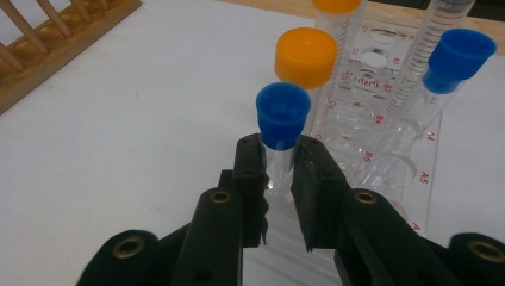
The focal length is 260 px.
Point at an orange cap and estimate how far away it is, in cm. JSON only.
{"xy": [305, 53], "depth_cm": 8.5}
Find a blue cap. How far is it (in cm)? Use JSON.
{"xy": [282, 99], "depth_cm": 7.3}
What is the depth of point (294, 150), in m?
0.09
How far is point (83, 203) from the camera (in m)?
0.19
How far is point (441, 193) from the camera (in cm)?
17.8
